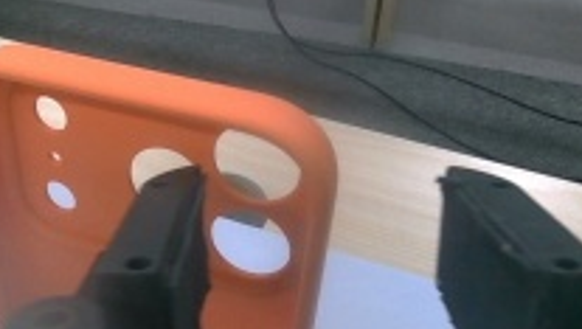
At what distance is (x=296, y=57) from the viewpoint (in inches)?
61.50

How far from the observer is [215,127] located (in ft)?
0.348

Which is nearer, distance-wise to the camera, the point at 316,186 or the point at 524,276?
the point at 524,276

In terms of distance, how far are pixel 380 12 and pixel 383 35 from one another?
73 millimetres

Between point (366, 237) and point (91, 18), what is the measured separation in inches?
60.70

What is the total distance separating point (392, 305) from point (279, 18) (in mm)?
1444

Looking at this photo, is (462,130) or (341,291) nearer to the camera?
(341,291)

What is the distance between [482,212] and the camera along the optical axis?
0.283 feet

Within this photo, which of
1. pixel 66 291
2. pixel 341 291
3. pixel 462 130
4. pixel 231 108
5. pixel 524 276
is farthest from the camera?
pixel 462 130

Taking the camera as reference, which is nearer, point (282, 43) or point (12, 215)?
point (12, 215)

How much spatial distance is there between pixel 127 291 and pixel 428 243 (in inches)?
9.48

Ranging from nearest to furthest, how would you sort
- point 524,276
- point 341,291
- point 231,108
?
point 524,276, point 231,108, point 341,291

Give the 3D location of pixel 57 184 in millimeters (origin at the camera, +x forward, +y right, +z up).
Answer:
(126, -49, -4)

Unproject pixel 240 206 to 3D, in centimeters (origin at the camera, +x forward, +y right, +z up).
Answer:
(9.8, -0.8, -0.7)

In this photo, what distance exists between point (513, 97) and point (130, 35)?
0.979m

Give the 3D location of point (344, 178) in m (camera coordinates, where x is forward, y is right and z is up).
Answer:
(0.321, 0.028, -0.007)

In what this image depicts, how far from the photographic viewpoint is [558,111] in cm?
145.9

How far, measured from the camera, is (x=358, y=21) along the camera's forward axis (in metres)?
1.552

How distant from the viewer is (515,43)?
1.528 meters

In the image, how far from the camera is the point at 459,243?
91 millimetres

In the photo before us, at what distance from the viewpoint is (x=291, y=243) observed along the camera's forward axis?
0.384ft

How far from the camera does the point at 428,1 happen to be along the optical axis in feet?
4.952

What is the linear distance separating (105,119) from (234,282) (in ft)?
0.131
